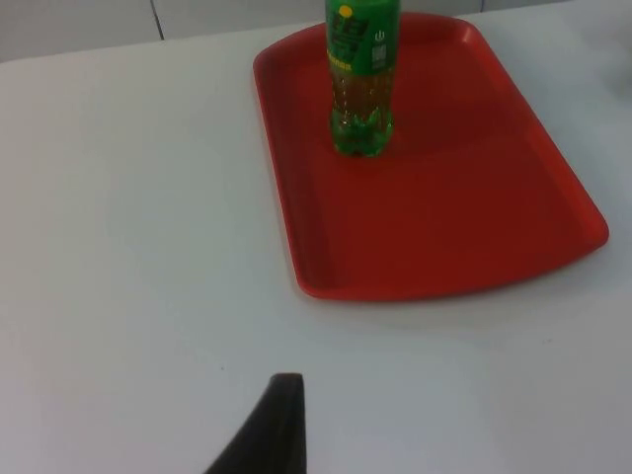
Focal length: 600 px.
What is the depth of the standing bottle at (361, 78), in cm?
51.1
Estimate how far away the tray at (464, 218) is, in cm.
56.7
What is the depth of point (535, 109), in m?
0.61
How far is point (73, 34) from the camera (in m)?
0.70
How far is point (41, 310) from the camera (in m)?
0.48
